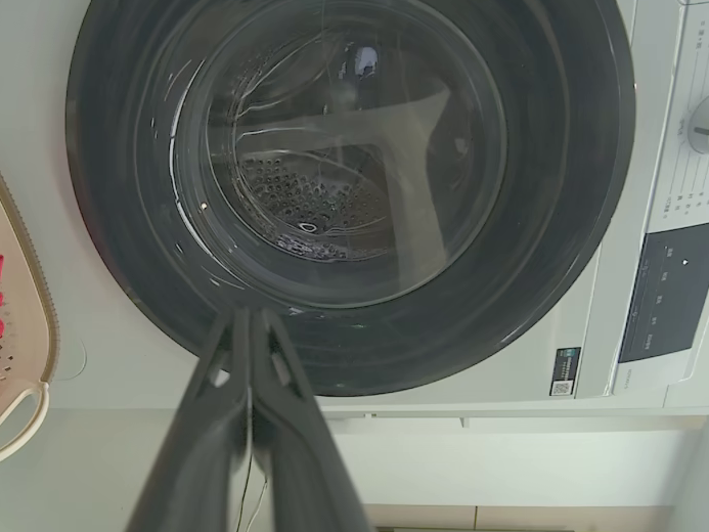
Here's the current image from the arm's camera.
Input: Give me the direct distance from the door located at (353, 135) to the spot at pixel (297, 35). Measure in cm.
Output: roughly 10.3 cm
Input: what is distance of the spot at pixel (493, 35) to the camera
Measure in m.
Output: 0.416 m.
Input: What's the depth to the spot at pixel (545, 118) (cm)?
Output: 42.3 cm from the camera.
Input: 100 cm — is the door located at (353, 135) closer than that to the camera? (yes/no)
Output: Yes.
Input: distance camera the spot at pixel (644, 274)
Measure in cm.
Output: Estimated at 45.2 cm.
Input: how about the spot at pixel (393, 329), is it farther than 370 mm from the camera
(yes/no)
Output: Yes.
